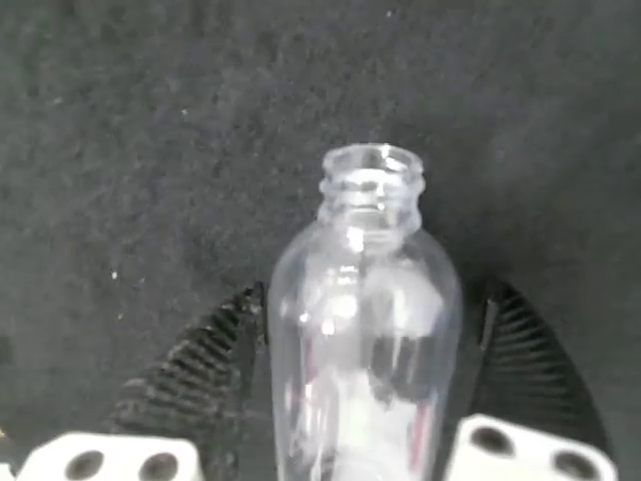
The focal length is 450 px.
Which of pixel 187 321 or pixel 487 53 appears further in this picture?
pixel 187 321

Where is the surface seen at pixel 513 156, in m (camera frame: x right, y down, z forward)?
(0.048, -0.019, 0.109)

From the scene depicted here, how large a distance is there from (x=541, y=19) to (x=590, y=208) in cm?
4.7

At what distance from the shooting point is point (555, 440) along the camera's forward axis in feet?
0.25

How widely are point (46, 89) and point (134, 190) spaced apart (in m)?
0.03

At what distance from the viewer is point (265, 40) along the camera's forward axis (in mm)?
101

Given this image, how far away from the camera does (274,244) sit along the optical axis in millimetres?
124

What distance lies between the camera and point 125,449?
77 mm

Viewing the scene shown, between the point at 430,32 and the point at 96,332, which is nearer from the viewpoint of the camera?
the point at 430,32

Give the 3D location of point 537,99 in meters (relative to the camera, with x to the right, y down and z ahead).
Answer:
(0.051, -0.031, 0.103)

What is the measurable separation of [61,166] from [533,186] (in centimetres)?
11.8

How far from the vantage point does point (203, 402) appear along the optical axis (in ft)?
0.30

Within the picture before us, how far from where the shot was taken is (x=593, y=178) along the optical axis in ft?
0.36

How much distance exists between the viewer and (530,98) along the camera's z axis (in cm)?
10.3

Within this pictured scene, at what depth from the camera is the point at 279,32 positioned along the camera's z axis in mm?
100

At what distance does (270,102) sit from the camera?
107 mm

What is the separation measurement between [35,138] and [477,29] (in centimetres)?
10.7

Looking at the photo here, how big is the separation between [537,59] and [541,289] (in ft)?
0.20

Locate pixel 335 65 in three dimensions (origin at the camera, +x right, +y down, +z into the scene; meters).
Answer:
(0.005, -0.039, 0.103)

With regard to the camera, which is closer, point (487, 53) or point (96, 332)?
point (487, 53)
